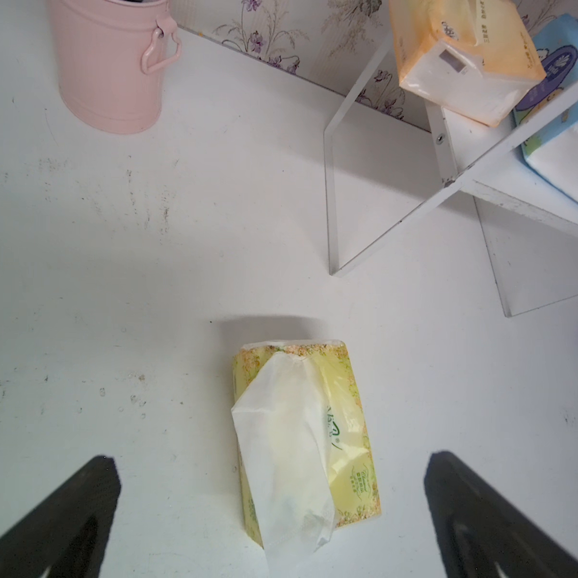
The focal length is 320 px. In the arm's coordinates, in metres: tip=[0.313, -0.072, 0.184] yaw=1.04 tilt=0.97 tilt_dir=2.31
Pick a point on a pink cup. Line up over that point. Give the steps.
Pink cup: pixel (109, 34)
Where the gripper would land: (182, 455)
Offset right in the image: about -0.097 m
Offset up in the image: about 0.263 m
Image right, in the arm's axes = (cos(yaw), sin(yaw)) = (cos(1.04), sin(1.04)) = (0.506, 0.862)
Image up, in the arm's axes = (-sin(yaw), cos(yaw)) = (-0.862, 0.506)
Move = offset right * image right + offset up * image up = -0.097 * (0.506, 0.862) + 0.263 * (-0.862, 0.506) = (-0.276, 0.049) m
Goal = tip + move = (0.313, -0.072) + (-0.276, 0.049) = (0.037, -0.023) m
Length of the move = sqrt((-0.276)^2 + 0.049^2) = 0.280 m
Lined up before moving (within 0.02 m)? 0.280 >= 0.02, so no
